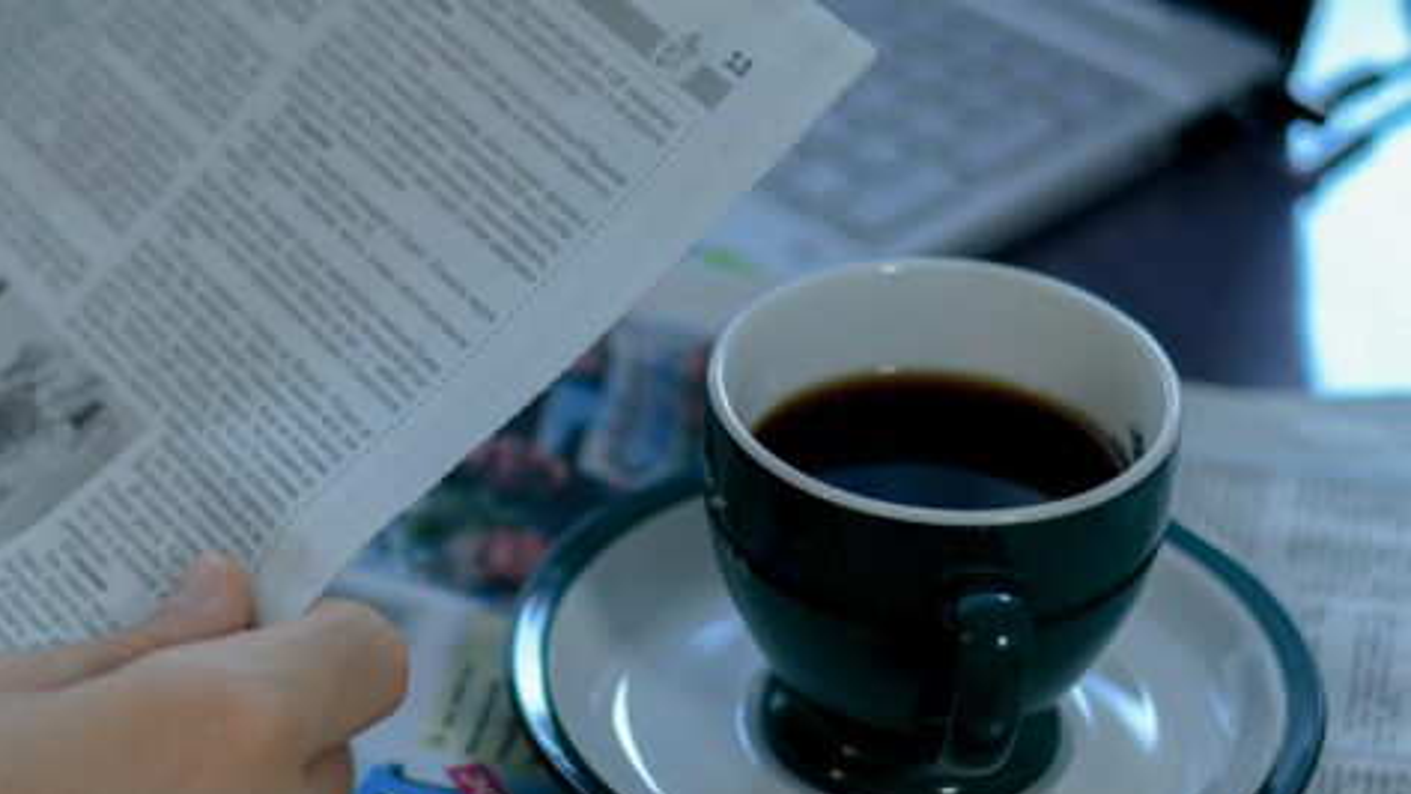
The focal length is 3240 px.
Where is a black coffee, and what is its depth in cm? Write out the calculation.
Position in the image: (941, 443)
Edge pixels: (756, 428), (1123, 458)
Span in the image = √((1123 - 756)² + (458 - 428)²) = 368 px
True span ≈ 7.1 cm
Distance = focal length × true span / span in the image = 3240 × 7.1 / 368 = 62.5 cm
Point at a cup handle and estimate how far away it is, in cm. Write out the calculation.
Position in the image: (985, 679)
Edge pixels: (976, 774), (994, 589)
Span in the image = √((994 - 976)² + (774 - 589)²) = 186 px
True span ≈ 3.2 cm
Distance = focal length × true span / span in the image = 3240 × 3.2 / 186 = 55.7 cm
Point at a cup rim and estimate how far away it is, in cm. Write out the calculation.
Position in the image: (944, 514)
Edge pixels: (705, 377), (1176, 419)
Span in the image = √((1176 - 705)² + (419 - 377)²) = 473 px
True span ≈ 8.3 cm
Distance = focal length × true span / span in the image = 3240 × 8.3 / 473 = 56.9 cm
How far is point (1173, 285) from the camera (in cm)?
77.7
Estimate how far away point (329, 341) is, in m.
0.62
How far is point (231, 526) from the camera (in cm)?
61.1
